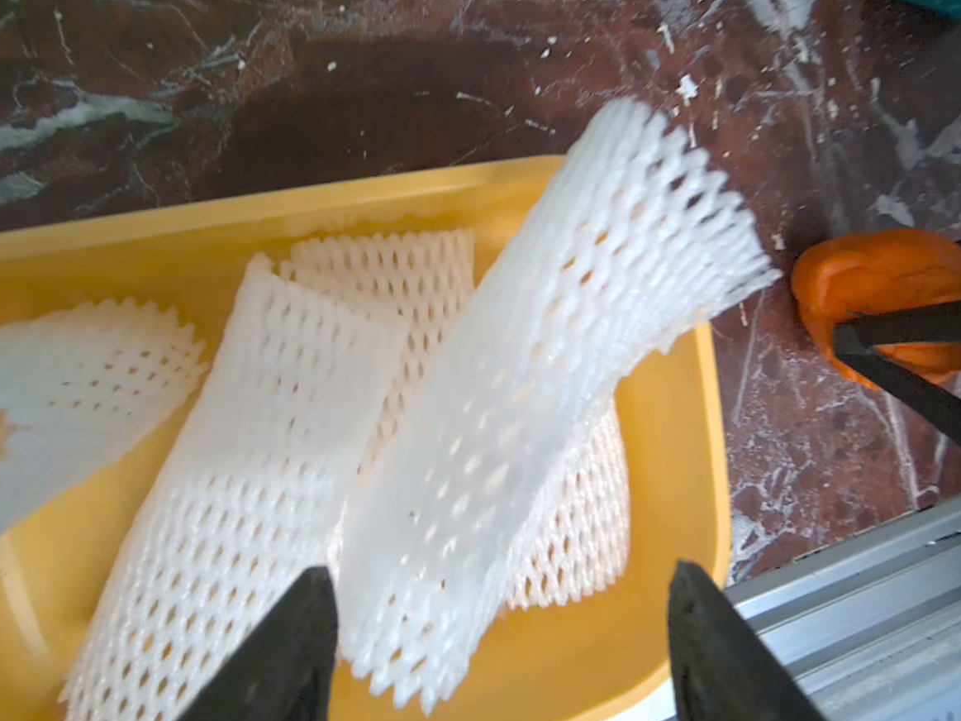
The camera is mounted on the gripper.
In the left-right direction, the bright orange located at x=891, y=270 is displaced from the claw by 157 millimetres to the right.
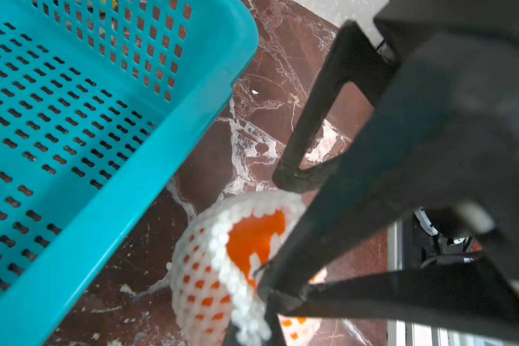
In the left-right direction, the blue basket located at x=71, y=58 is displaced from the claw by 155 millimetres to the left.
